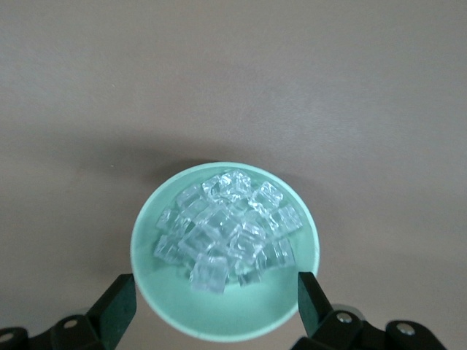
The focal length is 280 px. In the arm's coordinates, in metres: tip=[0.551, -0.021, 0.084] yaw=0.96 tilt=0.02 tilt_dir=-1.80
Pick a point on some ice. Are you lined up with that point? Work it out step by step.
Ice: pixel (227, 231)
Going straight down, the gripper lands at: (222, 243)
Gap right in the picture ≈ 0.004 m
Gap up in the picture ≈ 0.010 m
Picture right, in the arm's axes = (cos(yaw), sin(yaw)) = (cos(0.96), sin(0.96)) = (0.574, 0.819)
Picture up, in the arm's axes = (-sin(yaw), cos(yaw)) = (-0.819, 0.574)
Move = gap right × picture right + gap up × picture up = 0.004 × (0.574, 0.819) + 0.010 × (-0.819, 0.574) = (-0.006, 0.009) m
New position = tip + move = (0.551, -0.021) + (-0.006, 0.009) = (0.545, -0.012) m
Distance to move = √((-0.006)² + 0.009²) = 0.011 m
Lined up (within 0.02 m)? 0.011 < 0.02, so yes
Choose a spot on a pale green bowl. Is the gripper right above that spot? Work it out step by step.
Pale green bowl: pixel (167, 292)
Going straight down, the gripper lands at: (222, 243)
Gap right in the picture ≈ -0.042 m
Gap up in the picture ≈ -0.036 m
Picture right, in the arm's axes = (cos(yaw), sin(yaw)) = (cos(0.96), sin(0.96)) = (0.574, 0.819)
Picture up, in the arm's axes = (-sin(yaw), cos(yaw)) = (-0.819, 0.574)
Move = gap right × picture right + gap up × picture up = -0.042 × (0.574, 0.819) + (-0.036) × (-0.819, 0.574) = (0.005, -0.055) m
New position = tip + move = (0.551, -0.021) + (0.005, -0.055) = (0.556, -0.076) m
Distance to move = √(0.005² + (-0.055)²) = 0.055 m
Lined up (within 0.02 m)? 0.055 ≥ 0.02, so no
